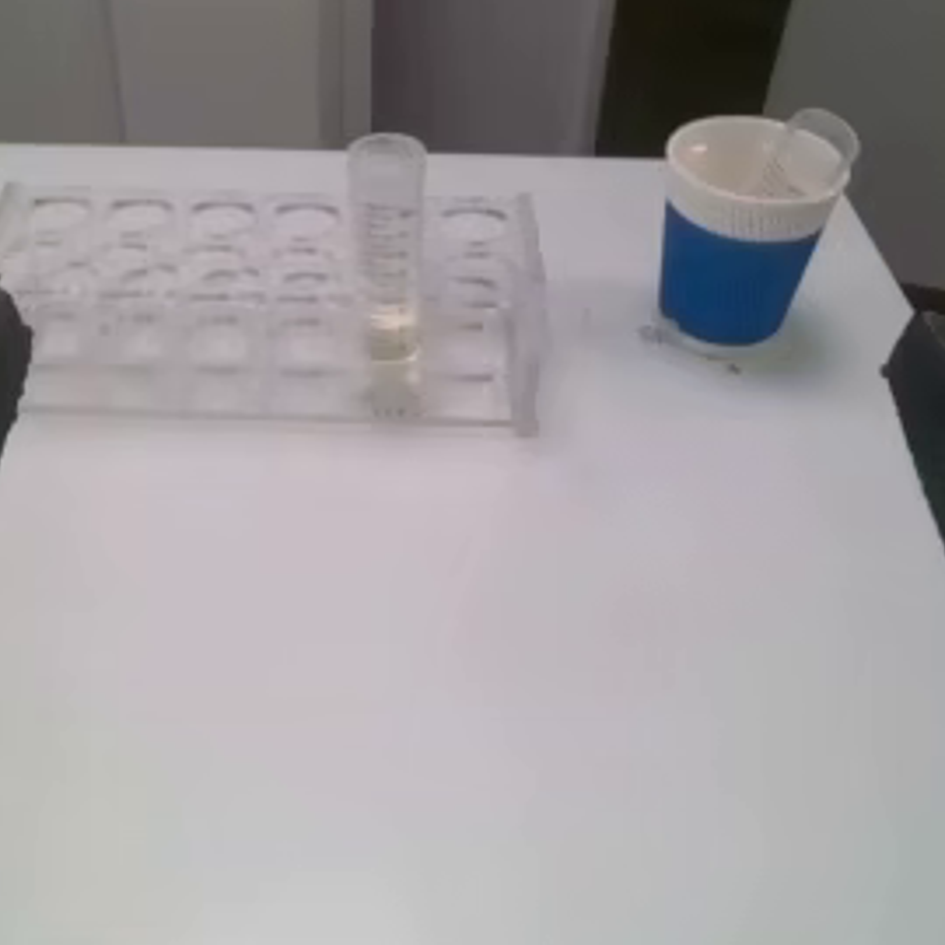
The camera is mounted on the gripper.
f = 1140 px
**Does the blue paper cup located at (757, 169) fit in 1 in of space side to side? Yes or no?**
No

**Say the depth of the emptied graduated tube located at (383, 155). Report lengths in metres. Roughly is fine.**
Estimated at 0.43 m.

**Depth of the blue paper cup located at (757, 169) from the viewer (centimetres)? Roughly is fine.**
The camera is 51 cm from the blue paper cup located at (757, 169).

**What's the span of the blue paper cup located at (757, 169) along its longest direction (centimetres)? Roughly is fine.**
10 cm or so.

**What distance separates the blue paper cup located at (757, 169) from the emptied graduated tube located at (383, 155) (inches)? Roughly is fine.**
Estimated: 7 in.

